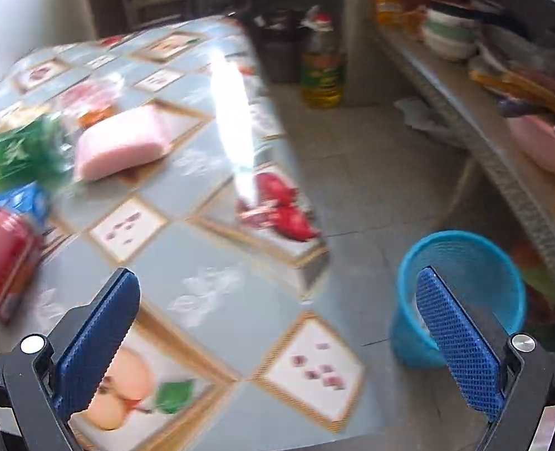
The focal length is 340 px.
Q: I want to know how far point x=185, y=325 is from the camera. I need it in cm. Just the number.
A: 23.3
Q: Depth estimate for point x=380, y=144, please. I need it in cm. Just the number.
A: 107.1
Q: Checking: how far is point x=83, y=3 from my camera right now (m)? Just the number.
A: 0.914
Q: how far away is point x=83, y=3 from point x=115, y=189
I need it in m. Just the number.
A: 1.105
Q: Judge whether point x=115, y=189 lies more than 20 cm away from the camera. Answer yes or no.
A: Yes
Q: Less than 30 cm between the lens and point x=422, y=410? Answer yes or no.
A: No
